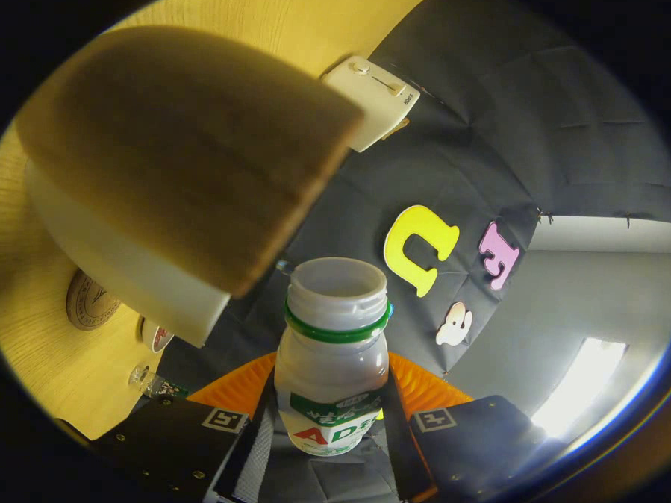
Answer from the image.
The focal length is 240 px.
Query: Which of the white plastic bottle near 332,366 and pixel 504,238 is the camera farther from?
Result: Pixel 504,238 is the farther one.
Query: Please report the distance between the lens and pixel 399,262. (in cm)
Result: Its depth is about 92.1 cm.
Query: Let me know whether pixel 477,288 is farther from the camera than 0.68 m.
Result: Yes.
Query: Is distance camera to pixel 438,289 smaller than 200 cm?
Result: Yes.
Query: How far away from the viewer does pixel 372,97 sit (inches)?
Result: I'd say 14.3 in.
